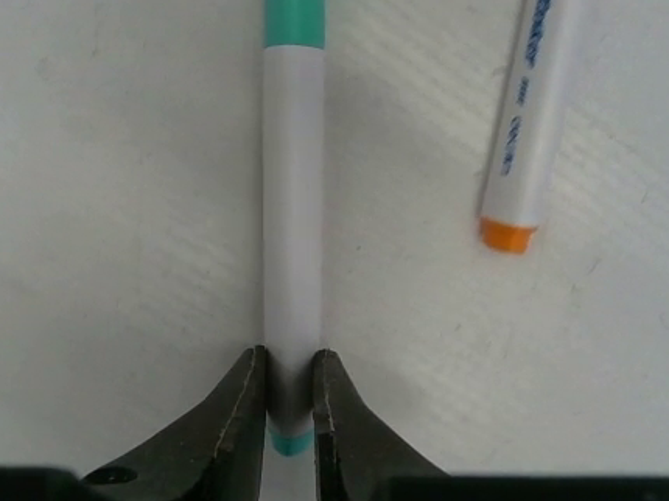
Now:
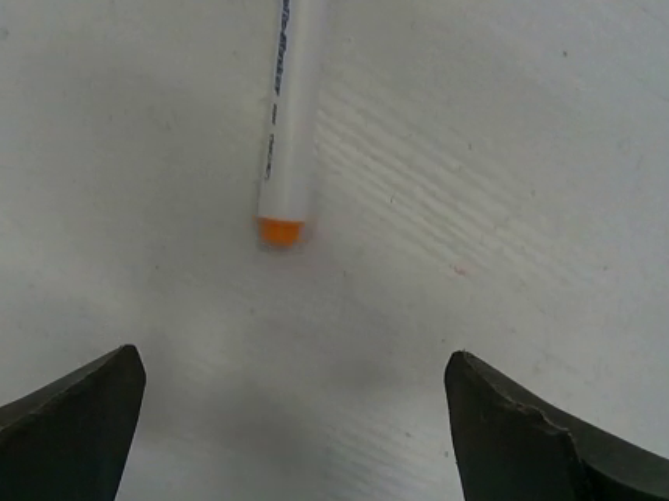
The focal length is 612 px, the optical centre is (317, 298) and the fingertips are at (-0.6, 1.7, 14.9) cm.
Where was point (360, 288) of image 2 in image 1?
[589, 304]
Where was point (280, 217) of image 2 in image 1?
[515, 222]
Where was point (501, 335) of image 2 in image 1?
out of view
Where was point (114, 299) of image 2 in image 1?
[300, 297]
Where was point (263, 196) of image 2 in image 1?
[493, 193]
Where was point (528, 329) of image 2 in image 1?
out of view
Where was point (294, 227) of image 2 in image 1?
[526, 233]
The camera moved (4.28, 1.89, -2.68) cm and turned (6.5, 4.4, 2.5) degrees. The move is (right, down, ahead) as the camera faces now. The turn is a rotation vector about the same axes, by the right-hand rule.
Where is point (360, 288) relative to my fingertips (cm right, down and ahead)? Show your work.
In image 1: (589, 304)
Lens distortion: small
With the camera's turn undone = (589, 304) rotated by (-6.5, -4.4, -2.5) degrees = (537, 362)
Disparity in x = 537 − 360 = 177 px
Pixels from centre = 537 − 317 = 220 px
Depth = (focal length × move right − pixels from centre × move ahead) / disparity = (612 × 4.28 − 220 × (-2.68)) / 177 = (2619.36 − (-589.6)) / 177 = 3208.96 / 177 = 18.1 cm
Right of the camera = (x − centre x) × depth / focal length = (360 − 317) × 18.1 / 612 = 1.3 cm
Down from the camera = (y − centre y) × depth / focal length = (288 − 298) × 18.1 / 612 = -0.3 cm
Offset = (right, down, depth) − fingertips = (1.3, -0.3, 18.1) − (-0.6, 1.7, 14.9) = (1.9, -2.0, 3.2) cm
Between the fingers? no
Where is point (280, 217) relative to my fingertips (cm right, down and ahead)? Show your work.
In image 1: (515, 222)
Lens distortion: small
With the camera's turn undone = (515, 222) rotated by (-6.5, -4.4, -2.5) degrees = (461, 285)
Disparity in x = 461 − 280 = 181 px
Pixels from centre = 461 − 317 = 144 px
Depth = (focal length × move right − pixels from centre × move ahead) / disparity = (612 × 4.28 − 144 × (-2.68)) / 181 = (2619.36 − (-385.92)) / 181 = 3005.28 / 181 = 16.6 cm
Right of the camera = (x − centre x) × depth / focal length = (280 − 317) × 16.6 / 612 = -1.0 cm
Down from the camera = (y − centre y) × depth / focal length = (217 − 298) × 16.6 / 612 = -2.2 cm
Offset = (right, down, depth) − fingertips = (-1.0, -2.2, 16.6) − (-0.6, 1.7, 14.9) = (-0.4, -3.9, 1.7) cm
Between the fingers? no
